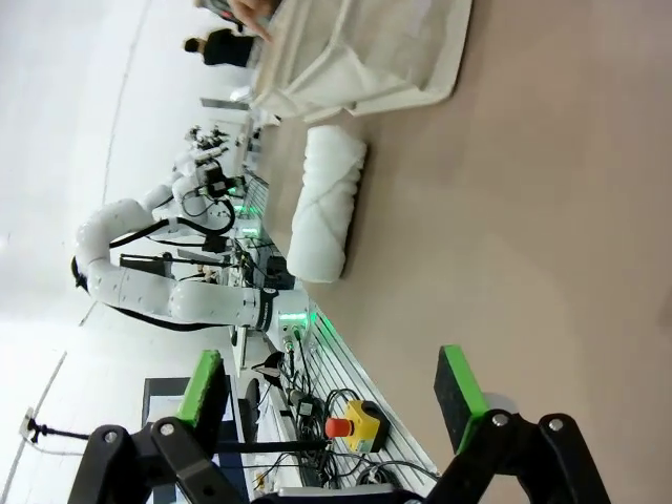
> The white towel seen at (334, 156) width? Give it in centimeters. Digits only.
7.5
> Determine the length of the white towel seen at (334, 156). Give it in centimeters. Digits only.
21.0
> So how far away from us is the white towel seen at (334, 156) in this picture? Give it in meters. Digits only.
0.479
